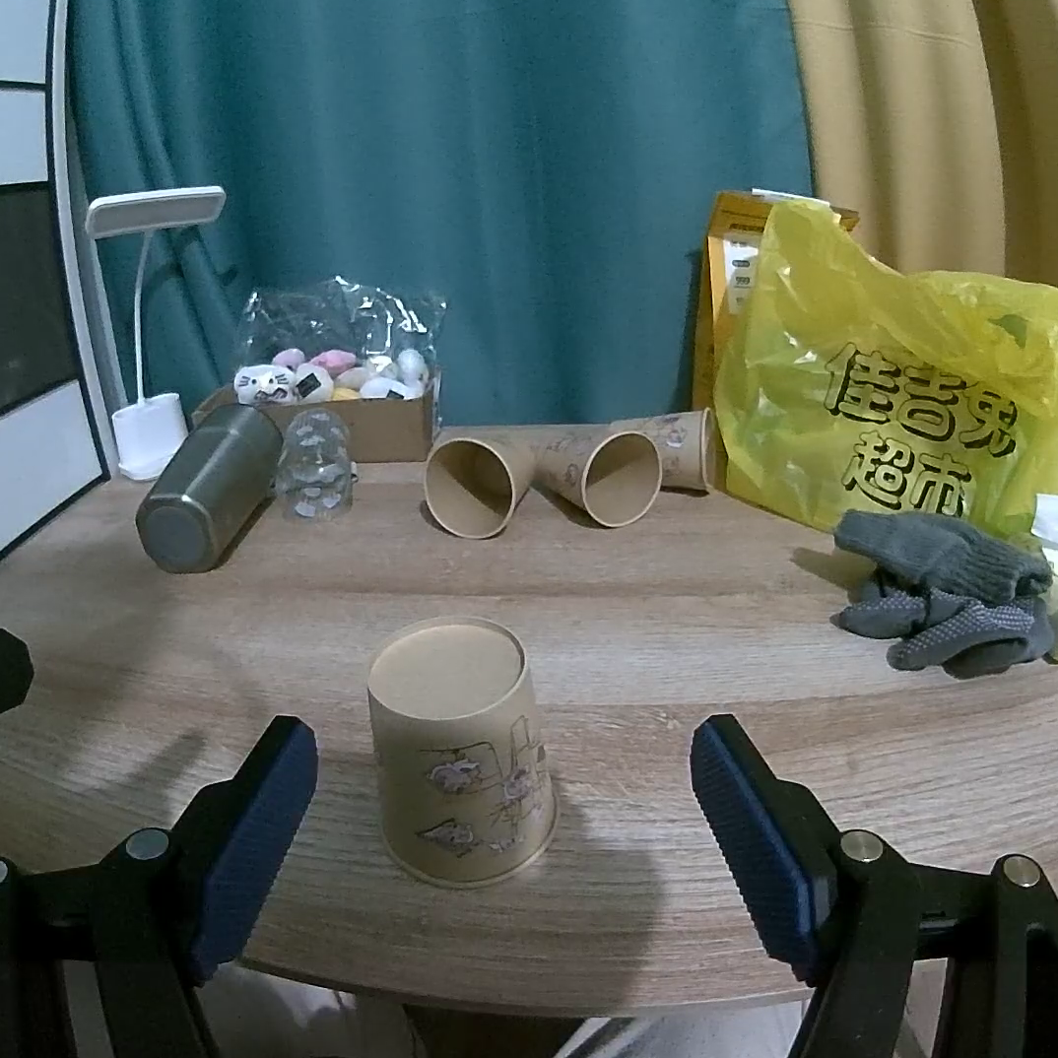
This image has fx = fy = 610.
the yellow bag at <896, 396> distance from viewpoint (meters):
0.375
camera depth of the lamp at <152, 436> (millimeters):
603
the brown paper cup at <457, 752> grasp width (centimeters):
5.5
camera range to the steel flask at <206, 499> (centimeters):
39.0
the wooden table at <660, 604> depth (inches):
13.8
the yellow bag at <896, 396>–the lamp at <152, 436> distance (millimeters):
736
